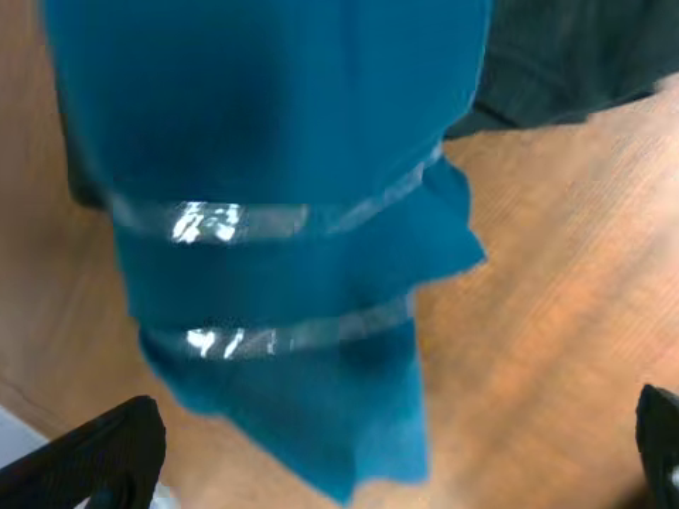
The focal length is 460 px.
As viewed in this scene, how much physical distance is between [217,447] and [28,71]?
0.25m

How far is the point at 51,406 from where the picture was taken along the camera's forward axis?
337 mm

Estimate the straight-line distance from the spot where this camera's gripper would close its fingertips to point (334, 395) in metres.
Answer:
0.17

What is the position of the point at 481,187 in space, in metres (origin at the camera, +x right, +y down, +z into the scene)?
(0.069, -0.032, 0.215)

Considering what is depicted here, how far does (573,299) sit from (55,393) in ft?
1.11

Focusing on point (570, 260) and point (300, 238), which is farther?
point (300, 238)

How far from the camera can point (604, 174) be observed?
7.74 inches

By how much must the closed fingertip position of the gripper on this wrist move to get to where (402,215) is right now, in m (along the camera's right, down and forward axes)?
(0.023, -0.054, 0.132)

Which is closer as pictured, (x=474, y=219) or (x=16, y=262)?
(x=474, y=219)

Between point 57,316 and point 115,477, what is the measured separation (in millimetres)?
284

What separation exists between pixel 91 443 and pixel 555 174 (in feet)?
0.66

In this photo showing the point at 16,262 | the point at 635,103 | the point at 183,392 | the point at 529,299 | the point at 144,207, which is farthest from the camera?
the point at 16,262

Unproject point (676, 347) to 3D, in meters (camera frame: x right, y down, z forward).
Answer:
(0.159, 0.044, 0.201)

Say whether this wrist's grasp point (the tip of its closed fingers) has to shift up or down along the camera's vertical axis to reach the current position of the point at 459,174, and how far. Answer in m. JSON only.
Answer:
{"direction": "up", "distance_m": 0.073}

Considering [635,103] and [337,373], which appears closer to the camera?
[635,103]

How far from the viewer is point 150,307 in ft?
0.89

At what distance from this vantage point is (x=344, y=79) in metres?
0.21

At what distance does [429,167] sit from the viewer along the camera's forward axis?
0.22 m

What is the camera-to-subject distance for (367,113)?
8.32 inches

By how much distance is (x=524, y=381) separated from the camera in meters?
0.23

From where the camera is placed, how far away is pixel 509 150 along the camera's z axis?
208mm

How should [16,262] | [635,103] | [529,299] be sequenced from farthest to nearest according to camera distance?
1. [16,262]
2. [529,299]
3. [635,103]

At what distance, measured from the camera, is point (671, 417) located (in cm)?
7.5

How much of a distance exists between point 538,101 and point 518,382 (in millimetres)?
138

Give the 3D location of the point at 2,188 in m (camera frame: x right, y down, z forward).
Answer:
(-0.213, -0.042, 0.310)

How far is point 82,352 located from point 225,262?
0.14m

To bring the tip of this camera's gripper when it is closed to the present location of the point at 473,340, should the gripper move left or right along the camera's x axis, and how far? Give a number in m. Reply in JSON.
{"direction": "right", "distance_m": 0.061}
